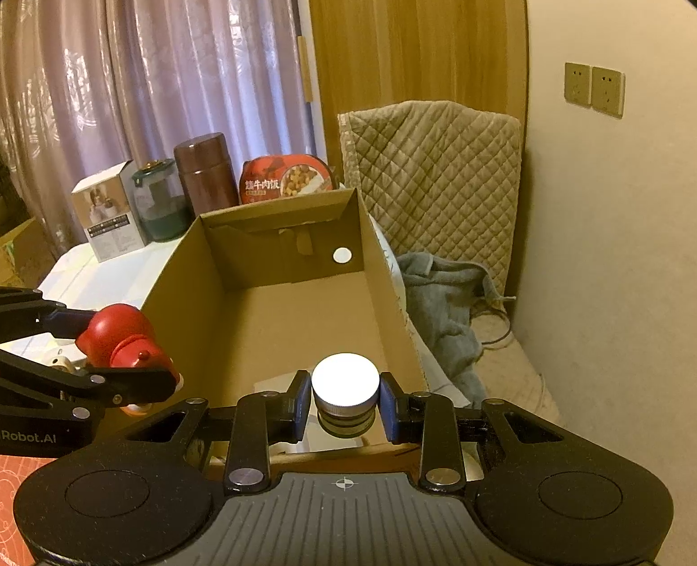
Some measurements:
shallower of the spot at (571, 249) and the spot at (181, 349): the spot at (181, 349)
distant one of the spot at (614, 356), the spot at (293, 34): the spot at (293, 34)
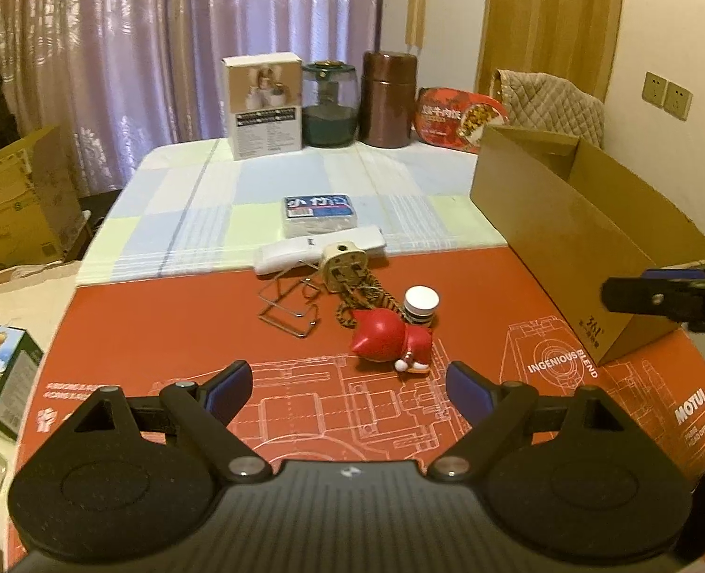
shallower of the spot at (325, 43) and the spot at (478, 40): the spot at (478, 40)
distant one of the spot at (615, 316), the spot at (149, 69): the spot at (149, 69)
